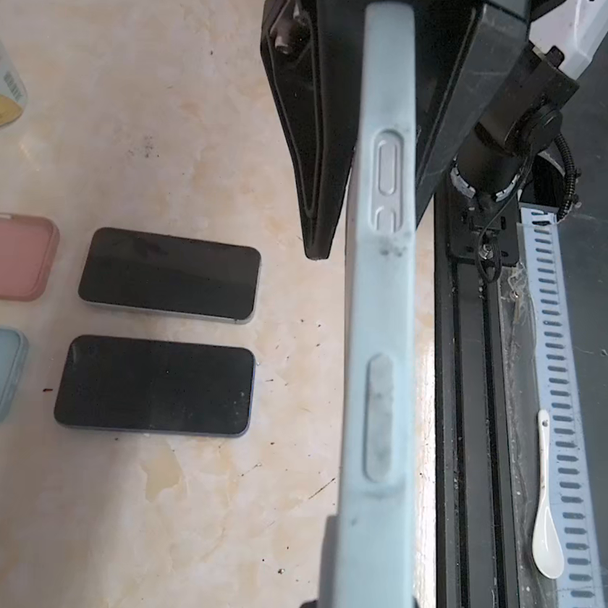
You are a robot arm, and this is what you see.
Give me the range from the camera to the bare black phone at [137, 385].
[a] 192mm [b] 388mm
b
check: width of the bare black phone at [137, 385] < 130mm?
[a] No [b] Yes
b
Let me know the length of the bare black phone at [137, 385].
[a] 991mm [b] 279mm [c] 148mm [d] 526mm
c
